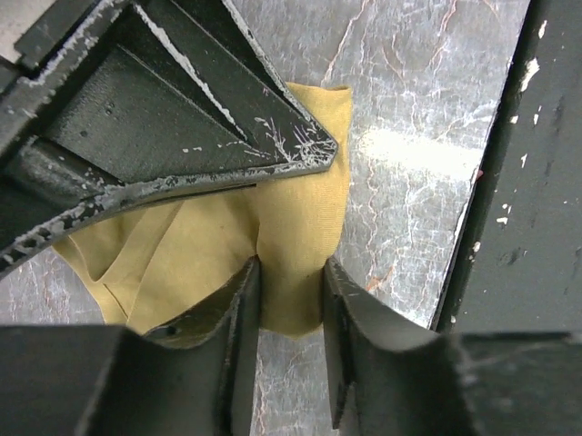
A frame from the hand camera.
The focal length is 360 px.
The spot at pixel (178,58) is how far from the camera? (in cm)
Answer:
8.6cm.
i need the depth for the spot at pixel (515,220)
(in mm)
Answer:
144mm.
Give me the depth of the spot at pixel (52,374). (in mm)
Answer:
32mm.
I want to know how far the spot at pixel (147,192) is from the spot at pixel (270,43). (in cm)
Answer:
10.9cm.
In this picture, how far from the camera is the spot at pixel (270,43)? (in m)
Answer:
0.157m.
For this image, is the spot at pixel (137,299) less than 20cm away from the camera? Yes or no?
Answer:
Yes.
